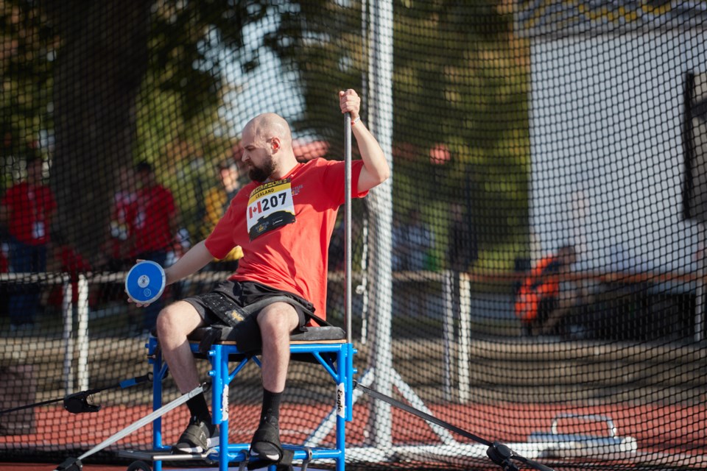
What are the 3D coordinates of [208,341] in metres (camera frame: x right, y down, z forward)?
(-0.51, 0.37, 6.37)

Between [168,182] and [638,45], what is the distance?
36.5ft

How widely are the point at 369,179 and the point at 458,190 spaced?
949 centimetres

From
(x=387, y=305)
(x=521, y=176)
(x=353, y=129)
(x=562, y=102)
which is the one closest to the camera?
(x=353, y=129)

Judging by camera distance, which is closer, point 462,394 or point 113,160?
point 462,394

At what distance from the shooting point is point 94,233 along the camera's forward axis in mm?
14937

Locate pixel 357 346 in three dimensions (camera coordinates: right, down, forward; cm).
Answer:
(3, 91, 1475)

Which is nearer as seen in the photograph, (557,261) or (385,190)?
(385,190)

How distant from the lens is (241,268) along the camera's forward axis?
7.33m

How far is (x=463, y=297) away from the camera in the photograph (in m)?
13.5

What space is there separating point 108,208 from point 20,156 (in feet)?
2.63

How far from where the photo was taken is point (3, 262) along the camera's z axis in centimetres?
1304

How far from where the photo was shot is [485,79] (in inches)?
981

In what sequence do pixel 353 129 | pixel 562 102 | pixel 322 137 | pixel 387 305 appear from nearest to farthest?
1. pixel 353 129
2. pixel 387 305
3. pixel 322 137
4. pixel 562 102

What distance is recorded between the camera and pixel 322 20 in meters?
12.2

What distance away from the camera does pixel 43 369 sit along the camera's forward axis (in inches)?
567

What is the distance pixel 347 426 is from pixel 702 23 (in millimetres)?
3500

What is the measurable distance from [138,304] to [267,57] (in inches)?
231

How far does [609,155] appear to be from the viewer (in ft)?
41.0

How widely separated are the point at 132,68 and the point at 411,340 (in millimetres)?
3121

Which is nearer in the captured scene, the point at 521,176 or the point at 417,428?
the point at 417,428

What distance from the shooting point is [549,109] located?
13.7m

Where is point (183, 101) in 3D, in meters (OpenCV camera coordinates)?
(-1.65, -1.30, 17.62)
